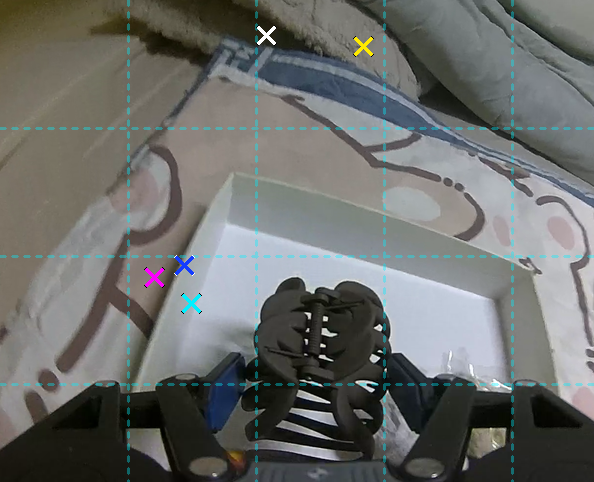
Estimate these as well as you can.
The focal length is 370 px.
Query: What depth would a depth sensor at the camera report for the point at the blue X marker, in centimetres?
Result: 20.4 cm
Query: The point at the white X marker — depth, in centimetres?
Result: 45.2 cm
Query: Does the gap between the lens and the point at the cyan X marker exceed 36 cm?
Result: no
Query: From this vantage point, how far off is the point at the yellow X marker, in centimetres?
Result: 44.4 cm
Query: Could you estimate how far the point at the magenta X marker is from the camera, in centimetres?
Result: 23.9 cm
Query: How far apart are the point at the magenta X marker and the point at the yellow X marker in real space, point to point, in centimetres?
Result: 40.0 cm
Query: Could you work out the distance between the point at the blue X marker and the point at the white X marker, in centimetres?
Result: 39.1 cm
